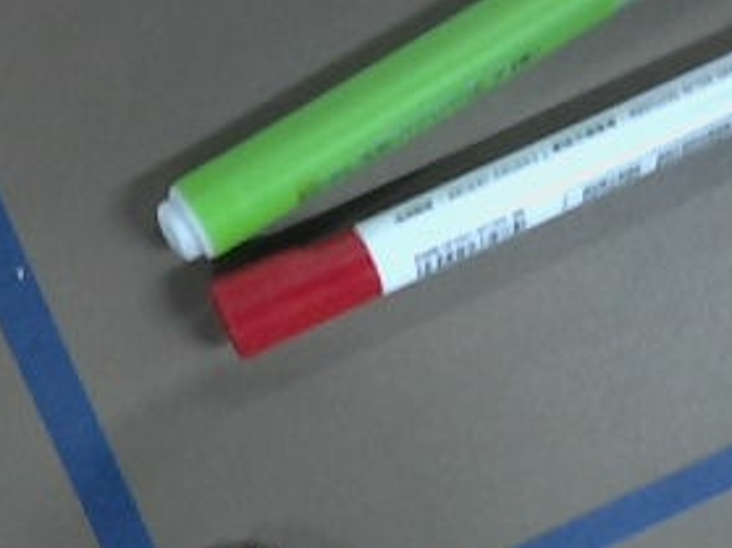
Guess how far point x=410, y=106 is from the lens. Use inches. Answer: 9.4 in
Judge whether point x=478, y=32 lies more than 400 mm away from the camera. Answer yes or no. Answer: No
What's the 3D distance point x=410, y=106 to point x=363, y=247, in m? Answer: 0.029 m
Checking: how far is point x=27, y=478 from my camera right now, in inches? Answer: 9.3 in
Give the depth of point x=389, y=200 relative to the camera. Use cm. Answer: 25.0 cm
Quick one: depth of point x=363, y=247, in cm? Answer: 23.9 cm
